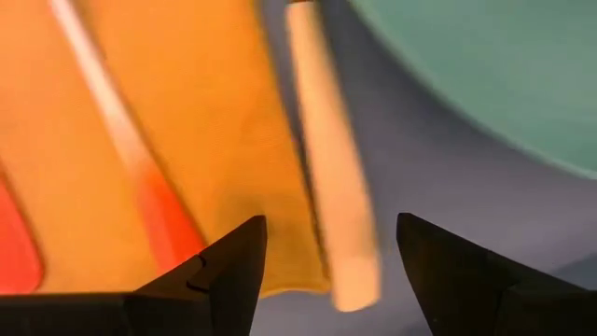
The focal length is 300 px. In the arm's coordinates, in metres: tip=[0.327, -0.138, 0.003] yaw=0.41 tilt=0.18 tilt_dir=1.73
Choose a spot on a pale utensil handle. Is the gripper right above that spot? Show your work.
Pale utensil handle: at (328, 187)
Going straight down, the gripper lands at: (326, 217)
Gap right in the image ≈ 0.001 m
Gap up in the image ≈ 0.012 m
Image right, in the arm's axes = (cos(yaw), sin(yaw)) = (cos(0.41), sin(0.41)) = (0.917, 0.399)
Image up, in the arm's axes = (-sin(yaw), cos(yaw)) = (-0.399, 0.917)
Move = gap right × image right + gap up × image up = 0.001 × (0.917, 0.399) + 0.012 × (-0.399, 0.917) = (-0.004, 0.011) m
Target = tip + move = (0.327, -0.138) + (-0.004, 0.011) = (0.323, -0.127) m
Distance to move = √((-0.004)² + 0.011²) = 0.012 m
Lined up (within 0.02 m)? 0.012 < 0.02, so yes
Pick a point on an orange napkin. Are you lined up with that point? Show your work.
Orange napkin: at (187, 121)
Going straight down, the gripper lands at: (326, 217)
Gap right in the image ≈ -0.051 m
Gap up in the image ≈ 0.038 m
Image right, in the arm's axes = (cos(yaw), sin(yaw)) = (cos(0.41), sin(0.41)) = (0.917, 0.399)
Image up, in the arm's axes = (-sin(yaw), cos(yaw)) = (-0.399, 0.917)
Move = gap right × image right + gap up × image up = -0.051 × (0.917, 0.399) + 0.038 × (-0.399, 0.917) = (-0.062, 0.014) m
Target = tip + move = (0.327, -0.138) + (-0.062, 0.014) = (0.265, -0.124) m
Distance to move = √((-0.062)² + 0.014²) = 0.064 m
Lined up (within 0.02 m)? 0.064 ≥ 0.02, so no
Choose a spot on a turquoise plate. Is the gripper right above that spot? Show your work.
Turquoise plate: at (485, 64)
Going straight down, the gripper lands at: (326, 217)
Gap right in the image ≈ 0.056 m
Gap up in the image ≈ 0.056 m
Image right, in the arm's axes = (cos(yaw), sin(yaw)) = (cos(0.41), sin(0.41)) = (0.917, 0.399)
Image up, in the arm's axes = (-sin(yaw), cos(yaw)) = (-0.399, 0.917)
Move = gap right × image right + gap up × image up = 0.056 × (0.917, 0.399) + 0.056 × (-0.399, 0.917) = (0.029, 0.074) m
Target = tip + move = (0.327, -0.138) + (0.029, 0.074) = (0.356, -0.064) m
Distance to move = √(0.029² + 0.074²) = 0.079 m
Lined up (within 0.02 m)? 0.079 ≥ 0.02, so no
